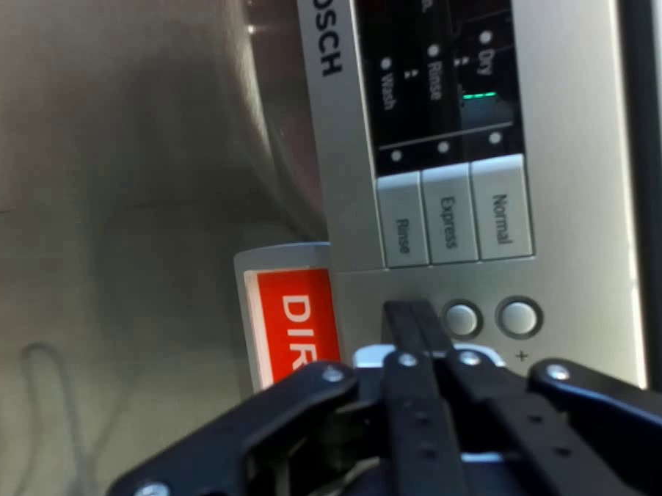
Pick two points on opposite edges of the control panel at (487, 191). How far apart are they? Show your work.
Real size ≈ 9.6 cm
Endpoints: (323, 205), (631, 180)
Size in pixels = √((631 - 323)² + (205 - 180)²) = 309 px
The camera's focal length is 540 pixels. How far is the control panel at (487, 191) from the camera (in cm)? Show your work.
Depth = focal length · real size / size in pixels = 540 · 9.6 / 309 = 16.8 cm
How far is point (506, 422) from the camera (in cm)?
9.6
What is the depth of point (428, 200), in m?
0.17
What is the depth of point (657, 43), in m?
0.14
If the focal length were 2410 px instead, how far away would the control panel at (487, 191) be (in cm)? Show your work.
Depth = focal length · real size / size in pixels = 2410 · 9.6 / 309 = 74.9 cm
